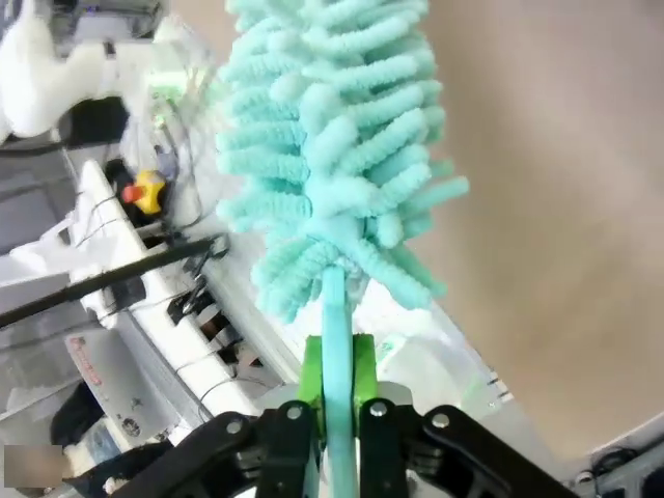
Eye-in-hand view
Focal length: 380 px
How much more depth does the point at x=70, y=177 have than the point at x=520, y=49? about 3.048 metres
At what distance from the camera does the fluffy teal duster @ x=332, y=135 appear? about 0.103 metres
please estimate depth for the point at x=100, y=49 about 0.547 metres
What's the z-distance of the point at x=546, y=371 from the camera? about 0.351 metres
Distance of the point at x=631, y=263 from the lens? about 0.274 metres
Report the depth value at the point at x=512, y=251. about 0.341 metres
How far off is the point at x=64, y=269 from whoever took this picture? about 0.747 metres
